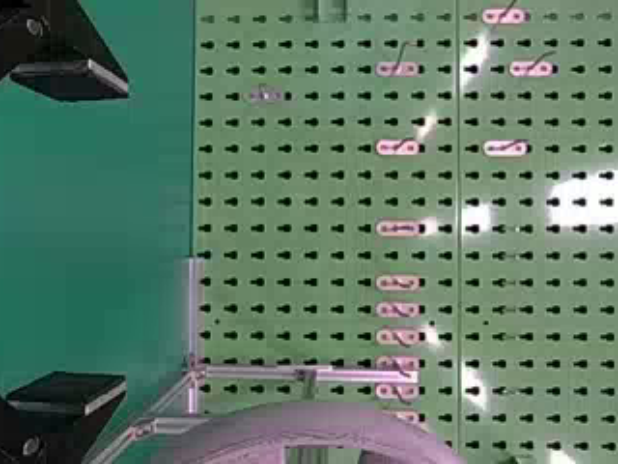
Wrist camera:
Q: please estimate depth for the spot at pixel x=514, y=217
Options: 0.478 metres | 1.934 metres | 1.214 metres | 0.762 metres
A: 0.762 metres
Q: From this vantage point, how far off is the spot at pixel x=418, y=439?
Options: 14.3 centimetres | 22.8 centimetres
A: 22.8 centimetres
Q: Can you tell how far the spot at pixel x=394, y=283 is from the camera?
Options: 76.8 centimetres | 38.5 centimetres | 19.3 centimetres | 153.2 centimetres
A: 76.8 centimetres
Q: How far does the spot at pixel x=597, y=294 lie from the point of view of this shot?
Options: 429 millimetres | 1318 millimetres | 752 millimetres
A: 752 millimetres
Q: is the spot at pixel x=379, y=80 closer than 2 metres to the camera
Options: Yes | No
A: Yes
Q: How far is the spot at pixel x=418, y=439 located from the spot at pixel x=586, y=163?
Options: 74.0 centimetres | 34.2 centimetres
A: 74.0 centimetres
